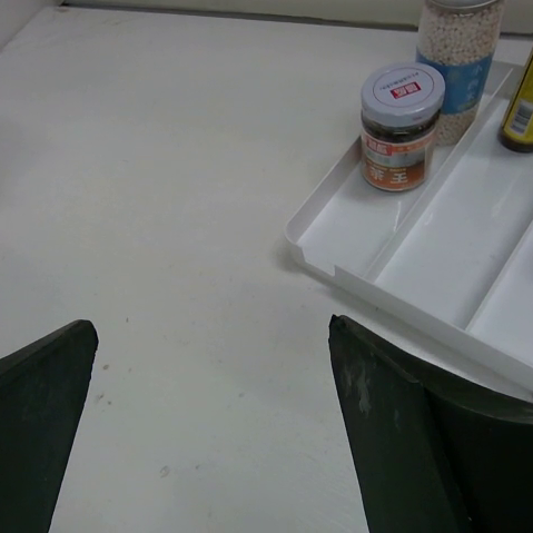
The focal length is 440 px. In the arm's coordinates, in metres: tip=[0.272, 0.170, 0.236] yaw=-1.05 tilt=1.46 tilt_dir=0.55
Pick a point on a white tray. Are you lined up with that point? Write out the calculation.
White tray: pixel (459, 255)
Spot straight below the gripper: (295, 451)
Gap right in the image ~ 0.150 m
Gap up in the image ~ 0.141 m
Image right, in the arm's axes = (cos(yaw), sin(yaw)) = (cos(-1.05), sin(-1.05)) = (0.498, -0.867)
Image up, in the arm's axes = (-sin(yaw), cos(yaw)) = (0.867, 0.498)
Move = gap right * image right + gap up * image up = 0.150 * (0.498, -0.867) + 0.141 * (0.867, 0.498) = (0.197, -0.060) m
Goal = tip + move = (0.272, 0.170) + (0.197, -0.060) = (0.469, 0.110) m
Distance to move = sqrt(0.197**2 + (-0.060)**2) = 0.206 m
Lined up (within 0.02 m)? 0.206 >= 0.02, so no
